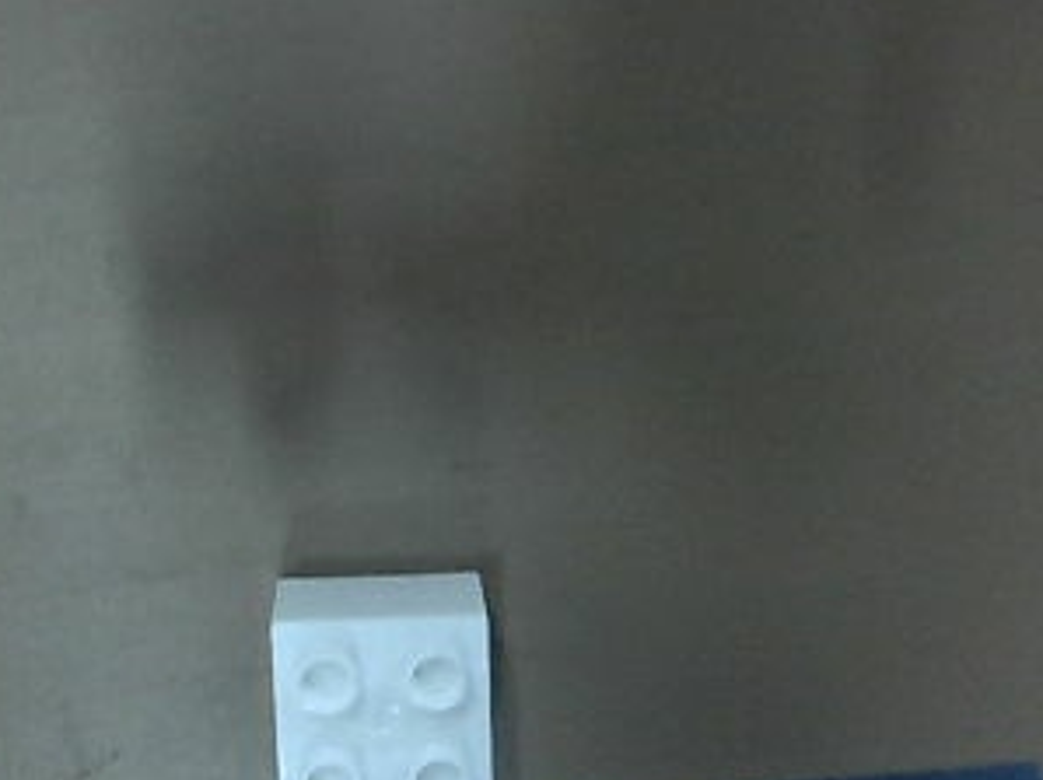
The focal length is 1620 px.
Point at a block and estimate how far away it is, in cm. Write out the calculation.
Position in the image: (379, 652)
Endpoints: (273, 702), (489, 695)
Size in pixels = √((489 - 273)² + (702 - 695)²) = 216 px
True size ≈ 2.8 cm
Distance = focal length · true size / size in pixels = 1620 · 2.8 / 216 = 21.0 cm
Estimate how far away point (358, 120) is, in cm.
21.4
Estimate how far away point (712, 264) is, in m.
0.216
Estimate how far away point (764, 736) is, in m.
0.229
